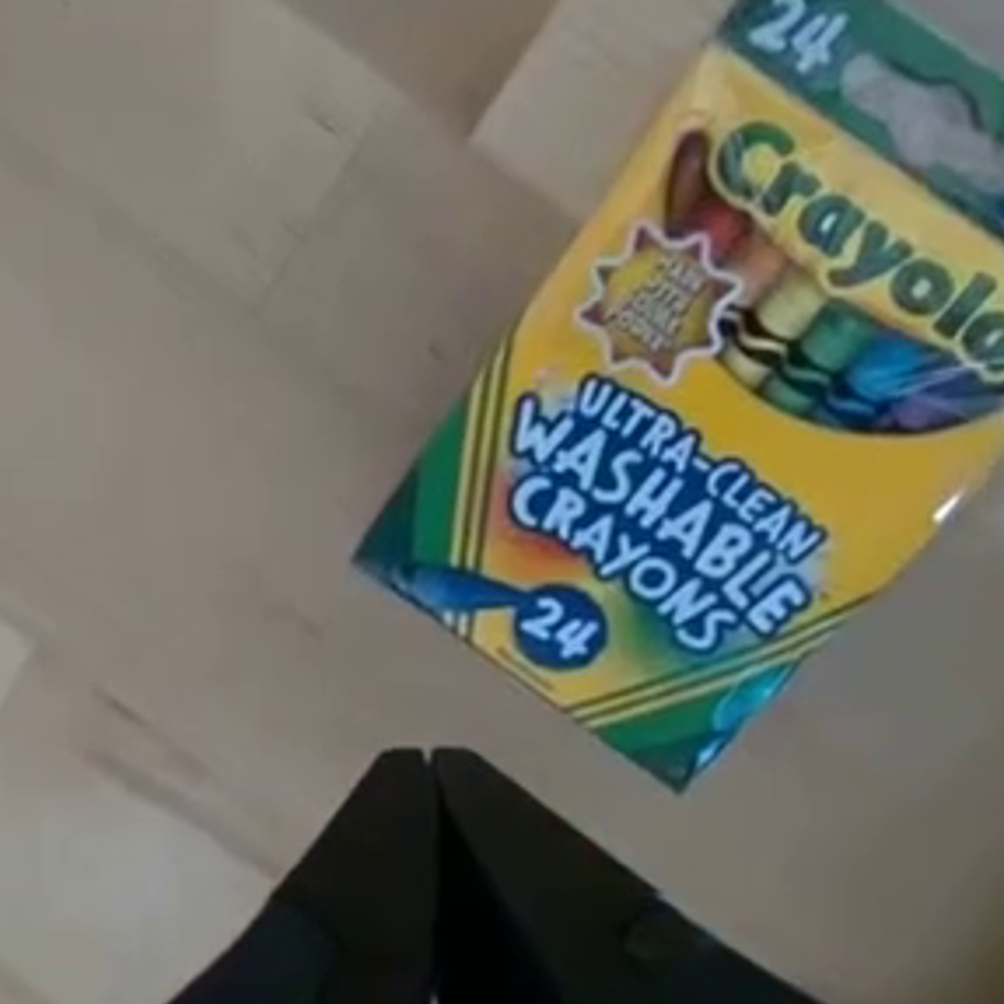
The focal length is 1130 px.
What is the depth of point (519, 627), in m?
0.19
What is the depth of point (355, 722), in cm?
25.0
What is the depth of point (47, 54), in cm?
20.7
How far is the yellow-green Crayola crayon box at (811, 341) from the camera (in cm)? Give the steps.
Physical size ~ 11.8 cm
Endpoints: (556, 707), (997, 76)
Size in pixels = sqrt((997 - 556)**2 + (707 - 76)**2) = 770 px
Distance = focal length * physical size / size in pixels = 1130 * 11.8 / 770 = 17.3 cm
